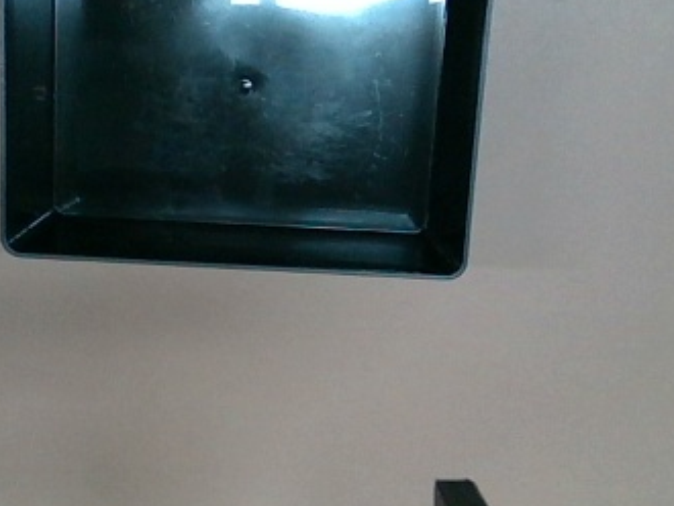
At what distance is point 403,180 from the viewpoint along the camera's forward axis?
2.062 feet

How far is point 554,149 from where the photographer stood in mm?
632

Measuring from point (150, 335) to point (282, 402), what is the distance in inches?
4.87

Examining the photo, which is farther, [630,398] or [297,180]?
[630,398]

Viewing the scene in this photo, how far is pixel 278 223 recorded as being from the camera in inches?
24.80

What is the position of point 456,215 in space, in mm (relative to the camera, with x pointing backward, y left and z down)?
(-568, -83, -27)

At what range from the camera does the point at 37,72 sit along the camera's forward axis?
0.56 m

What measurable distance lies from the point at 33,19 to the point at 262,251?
0.24m

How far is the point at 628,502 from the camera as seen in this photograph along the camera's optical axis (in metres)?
0.71

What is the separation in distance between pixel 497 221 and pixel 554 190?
5.0 cm

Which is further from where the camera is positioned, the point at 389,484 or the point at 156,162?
the point at 389,484

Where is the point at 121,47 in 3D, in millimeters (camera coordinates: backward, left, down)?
(-589, 166, -158)

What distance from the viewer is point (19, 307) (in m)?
0.63

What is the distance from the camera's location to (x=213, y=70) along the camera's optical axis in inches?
23.57

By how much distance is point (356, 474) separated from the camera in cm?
68.5

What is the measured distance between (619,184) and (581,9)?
14.0cm

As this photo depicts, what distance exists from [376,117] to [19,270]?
1.030ft

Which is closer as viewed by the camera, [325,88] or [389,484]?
[325,88]

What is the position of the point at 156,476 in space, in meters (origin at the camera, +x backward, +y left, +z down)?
(-0.674, 0.155, 0.191)

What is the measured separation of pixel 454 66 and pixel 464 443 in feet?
1.03

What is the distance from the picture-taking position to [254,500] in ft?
2.25
